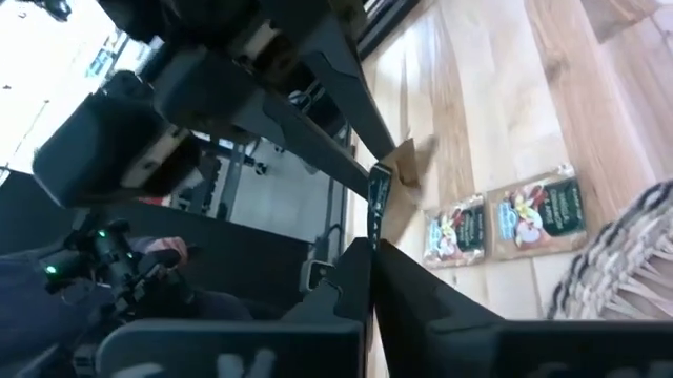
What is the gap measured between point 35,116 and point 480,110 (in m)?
5.109

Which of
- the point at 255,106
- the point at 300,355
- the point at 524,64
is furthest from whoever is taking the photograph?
the point at 524,64

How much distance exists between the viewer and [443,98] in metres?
0.421

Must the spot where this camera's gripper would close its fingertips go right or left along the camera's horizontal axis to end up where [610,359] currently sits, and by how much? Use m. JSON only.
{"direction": "right", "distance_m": 0.019}

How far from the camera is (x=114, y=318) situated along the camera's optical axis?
22.63 inches

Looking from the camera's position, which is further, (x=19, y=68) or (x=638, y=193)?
(x=19, y=68)

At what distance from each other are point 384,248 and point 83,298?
0.671m

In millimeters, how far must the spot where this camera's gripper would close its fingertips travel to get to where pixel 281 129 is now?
51

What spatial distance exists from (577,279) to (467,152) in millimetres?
166

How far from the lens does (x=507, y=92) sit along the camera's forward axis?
338mm

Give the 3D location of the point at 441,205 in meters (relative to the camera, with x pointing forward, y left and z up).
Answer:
(0.366, -0.111, -0.015)

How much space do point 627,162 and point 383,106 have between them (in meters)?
0.354

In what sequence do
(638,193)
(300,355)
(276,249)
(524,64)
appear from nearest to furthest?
(300,355) → (638,193) → (524,64) → (276,249)

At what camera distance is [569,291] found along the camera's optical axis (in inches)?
9.16

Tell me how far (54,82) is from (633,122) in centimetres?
530.5

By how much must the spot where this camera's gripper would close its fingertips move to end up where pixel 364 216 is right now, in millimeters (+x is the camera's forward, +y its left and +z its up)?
(379, -28, -18)

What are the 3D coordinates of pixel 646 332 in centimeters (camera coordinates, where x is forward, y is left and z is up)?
(3.5, -3.2, -1.5)

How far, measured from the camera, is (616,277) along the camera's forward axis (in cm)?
21.2

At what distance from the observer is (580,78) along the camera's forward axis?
0.277 m

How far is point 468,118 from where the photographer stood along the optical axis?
1.223 feet

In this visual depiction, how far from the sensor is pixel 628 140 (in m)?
0.235

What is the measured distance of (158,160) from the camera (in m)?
0.144

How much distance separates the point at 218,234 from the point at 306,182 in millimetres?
1117

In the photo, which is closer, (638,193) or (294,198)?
(638,193)

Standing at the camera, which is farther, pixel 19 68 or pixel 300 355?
pixel 19 68

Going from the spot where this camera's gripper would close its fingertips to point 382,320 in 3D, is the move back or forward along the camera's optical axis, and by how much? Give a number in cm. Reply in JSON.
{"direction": "back", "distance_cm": 2.0}

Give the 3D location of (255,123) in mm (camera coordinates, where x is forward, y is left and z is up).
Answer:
(119, 29, 24)
